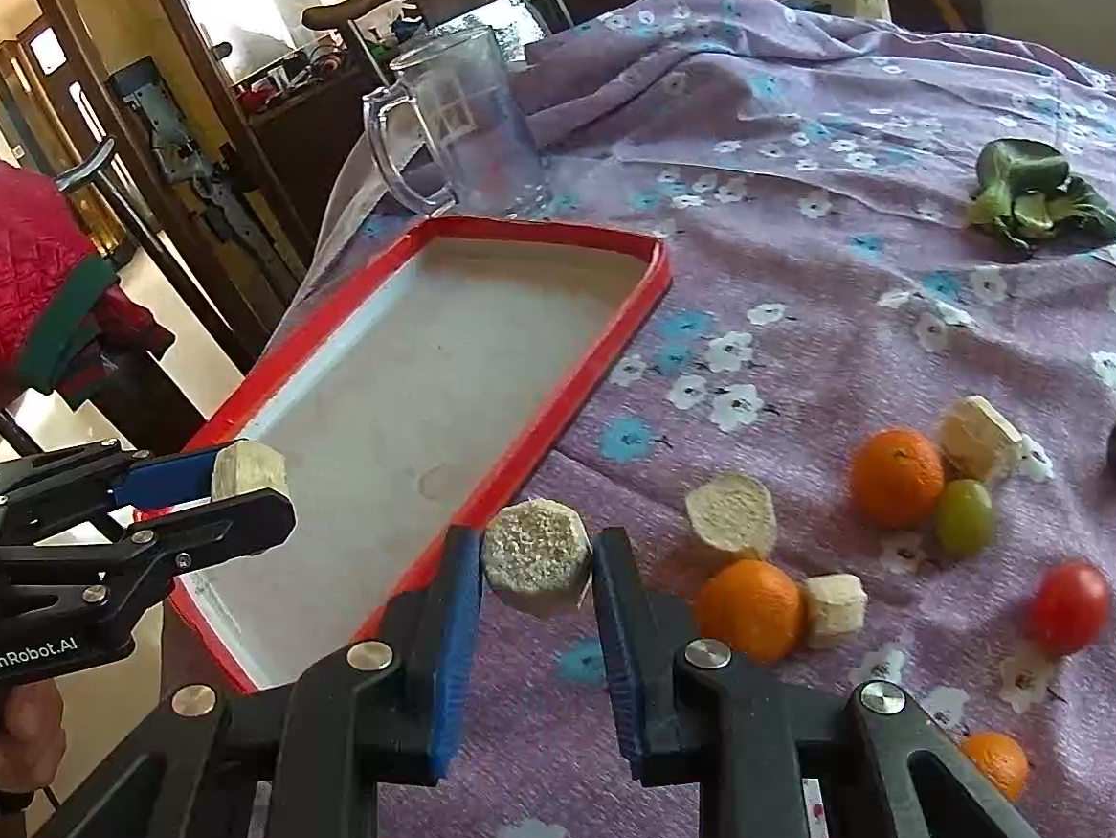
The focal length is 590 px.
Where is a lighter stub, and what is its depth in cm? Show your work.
Position in the image: (535, 554)
Endpoints: (526, 499), (547, 615)
Size in the image = √((547 - 526)² + (615 - 499)²) = 118 px
Real size ≈ 2.5 cm
Depth = focal length × real size / size in the image = 590 × 2.5 / 118 = 12.5 cm
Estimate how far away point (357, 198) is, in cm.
55.7
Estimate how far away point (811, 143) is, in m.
0.403
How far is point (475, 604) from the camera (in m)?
0.102
